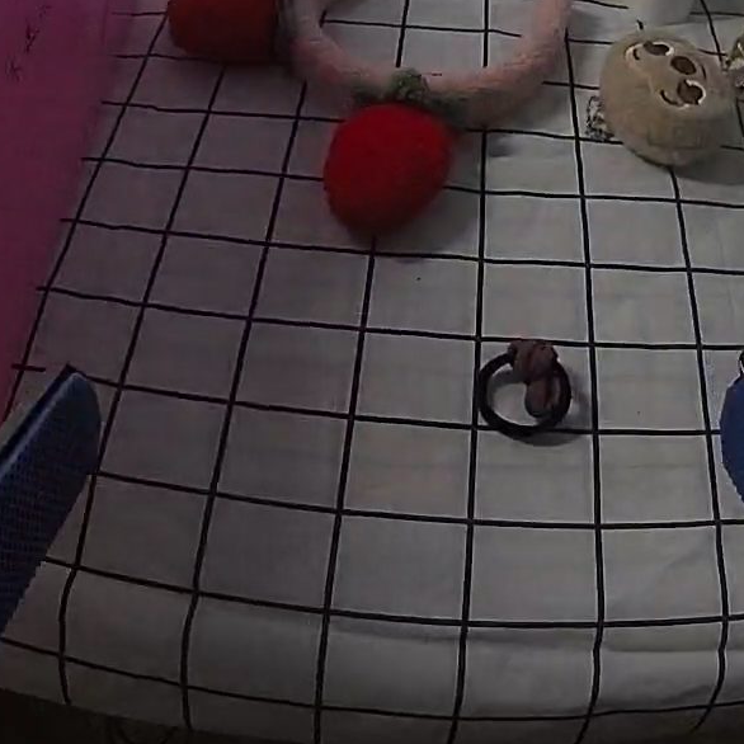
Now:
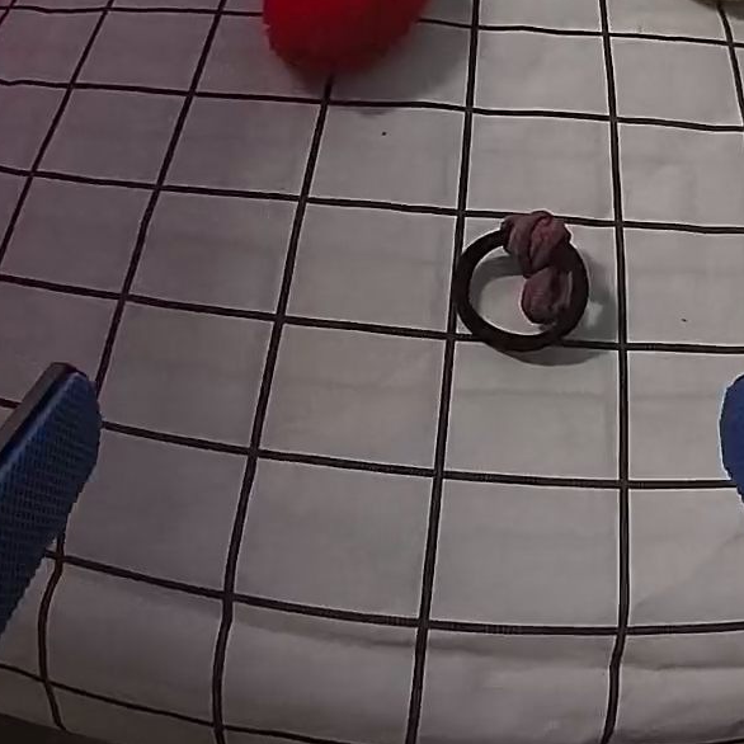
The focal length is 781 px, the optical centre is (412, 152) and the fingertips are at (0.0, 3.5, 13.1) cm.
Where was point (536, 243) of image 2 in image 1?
[534, 361]
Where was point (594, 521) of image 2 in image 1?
[579, 551]
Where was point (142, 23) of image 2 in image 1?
[219, 182]
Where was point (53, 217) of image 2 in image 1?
[166, 340]
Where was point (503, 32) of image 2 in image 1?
[504, 196]
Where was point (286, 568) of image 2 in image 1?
[366, 590]
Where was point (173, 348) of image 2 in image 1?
[273, 439]
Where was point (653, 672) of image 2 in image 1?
[622, 653]
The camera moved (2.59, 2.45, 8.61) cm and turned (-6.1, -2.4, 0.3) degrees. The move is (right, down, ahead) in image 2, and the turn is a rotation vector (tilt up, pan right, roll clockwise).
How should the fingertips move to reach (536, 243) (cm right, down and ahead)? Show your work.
Same point in image 1: (534, 361)
Lens distortion: too large to triangulate
Depth by eye ≈ 20.7 cm
Right of the camera = (x - centre x) * depth / focal length = (536 - 412) * 20.7 / 781 = 3.3 cm
Down from the camera = (y - centre y) * depth / focal length = (243 - 152) * 20.7 / 781 = 2.4 cm
Offset = (right, down, depth) - fingertips = (3.3, 2.4, 20.7) - (0.0, 3.5, 13.1) = (3.3, -1.1, 7.6) cm
Would the fingertips close on that exact spot? no
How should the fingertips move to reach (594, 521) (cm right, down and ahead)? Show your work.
Same point in image 1: (579, 551)
Lens distortion: too large to triangulate
Depth by eye ≈ 17.5 cm
Right of the camera ≈ 4.5 cm
Down from the camera ≈ 9.2 cm
Offset = (right, down, depth) - fingertips = (4.5, 9.2, 17.5) - (0.0, 3.5, 13.1) = (4.5, 5.7, 4.4) cm
Would the fingertips close on that exact spot? no
